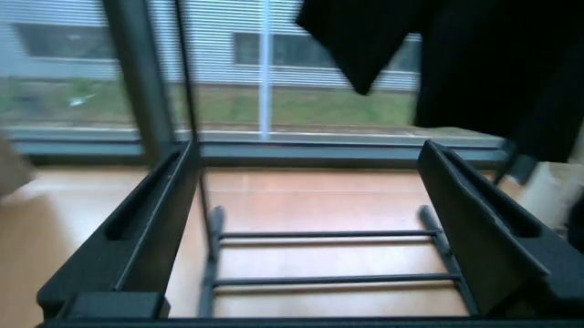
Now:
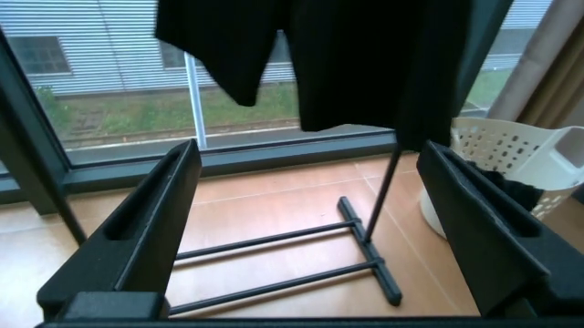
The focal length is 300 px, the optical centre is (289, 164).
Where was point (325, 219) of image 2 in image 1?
[405, 224]
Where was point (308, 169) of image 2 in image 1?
[386, 174]
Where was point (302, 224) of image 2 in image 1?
[382, 226]
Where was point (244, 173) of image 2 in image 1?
[324, 169]
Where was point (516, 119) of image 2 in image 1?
out of view
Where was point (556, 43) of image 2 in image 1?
out of view
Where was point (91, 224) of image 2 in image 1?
hidden
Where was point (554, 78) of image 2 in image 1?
out of view
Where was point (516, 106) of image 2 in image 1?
out of view
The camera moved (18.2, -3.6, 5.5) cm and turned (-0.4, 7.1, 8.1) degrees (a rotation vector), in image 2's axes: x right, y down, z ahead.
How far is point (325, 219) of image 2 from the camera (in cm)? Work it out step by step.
In image 1: (405, 224)
Lens distortion: small
With the camera's turn undone = (405, 224) rotated by (0.4, -7.1, -8.1) degrees = (371, 206)
Shift in x = 371 - 325 = 46 px
Pixels from centre = 371 - 289 = 82 px
Depth = (focal length * move right - pixels from centre * move ahead) / shift = (300 * 18.2 - 82 * 5.5) / 46 = (5460 - 451) / 46 = 5009 / 46 = 108.9 cm
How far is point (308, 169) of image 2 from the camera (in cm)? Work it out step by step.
In image 1: (386, 174)
Lens distortion: small
With the camera's turn undone = (386, 174) rotated by (0.4, -7.1, -8.1) degrees = (347, 161)
Shift in x = 347 - 308 = 39 px
Pixels from centre = 347 - 289 = 58 px
Depth = (focal length * move right - pixels from centre * move ahead) / shift = (300 * 18.2 - 58 * 5.5) / 39 = (5460 - 319) / 39 = 5141 / 39 = 131.8 cm
